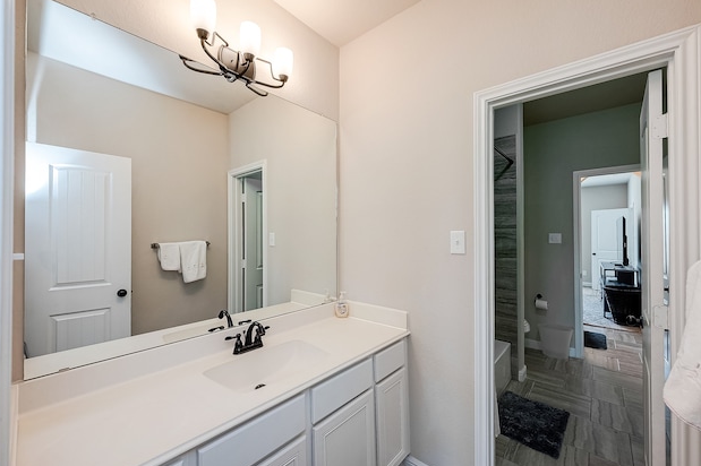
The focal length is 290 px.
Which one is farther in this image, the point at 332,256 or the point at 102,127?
the point at 332,256

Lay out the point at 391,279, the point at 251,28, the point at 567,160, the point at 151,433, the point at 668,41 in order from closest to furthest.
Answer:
1. the point at 151,433
2. the point at 668,41
3. the point at 251,28
4. the point at 391,279
5. the point at 567,160

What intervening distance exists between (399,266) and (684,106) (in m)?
1.32

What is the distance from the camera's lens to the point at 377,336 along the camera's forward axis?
1649mm

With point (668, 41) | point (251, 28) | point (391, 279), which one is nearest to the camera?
point (668, 41)

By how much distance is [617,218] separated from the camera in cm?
671

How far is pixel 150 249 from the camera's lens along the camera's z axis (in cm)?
129

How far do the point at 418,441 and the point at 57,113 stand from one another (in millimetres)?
2264

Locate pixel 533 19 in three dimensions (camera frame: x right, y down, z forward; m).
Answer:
(0.83, -0.97, 1.33)

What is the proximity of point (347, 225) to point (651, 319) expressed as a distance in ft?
5.13

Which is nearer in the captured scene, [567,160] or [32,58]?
[32,58]

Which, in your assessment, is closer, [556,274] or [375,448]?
[375,448]

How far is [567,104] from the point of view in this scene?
9.80 feet

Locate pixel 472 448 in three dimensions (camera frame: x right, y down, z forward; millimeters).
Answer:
(620, 1094, 1505)

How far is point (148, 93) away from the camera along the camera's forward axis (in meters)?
1.27

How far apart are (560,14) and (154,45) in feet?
5.74

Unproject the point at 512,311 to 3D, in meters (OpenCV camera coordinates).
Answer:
(1.53, 0.74, 2.80)

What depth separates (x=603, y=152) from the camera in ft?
10.5

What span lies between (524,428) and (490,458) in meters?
0.88

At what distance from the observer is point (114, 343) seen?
116cm

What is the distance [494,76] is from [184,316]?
188 centimetres

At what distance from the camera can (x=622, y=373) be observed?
9.34 ft

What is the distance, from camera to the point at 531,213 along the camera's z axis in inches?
143
